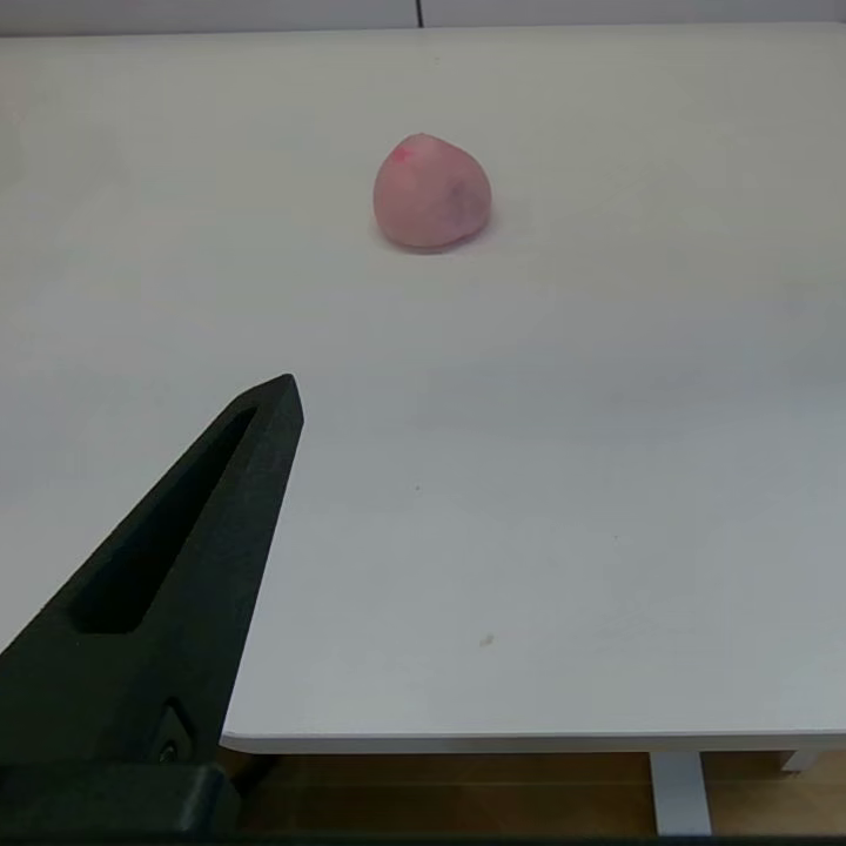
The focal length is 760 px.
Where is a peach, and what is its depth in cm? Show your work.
Pixel: (432, 190)
Edge pixels: (373, 193), (491, 193)
Size in the image = 491 - 373 = 118 px
Real size ≈ 6.5 cm
Distance from the camera = focal length * real size / size in the image = 760 * 6.5 / 118 = 41.9 cm
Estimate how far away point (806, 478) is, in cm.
31.4
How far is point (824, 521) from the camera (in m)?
0.301
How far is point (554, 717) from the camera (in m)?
0.252
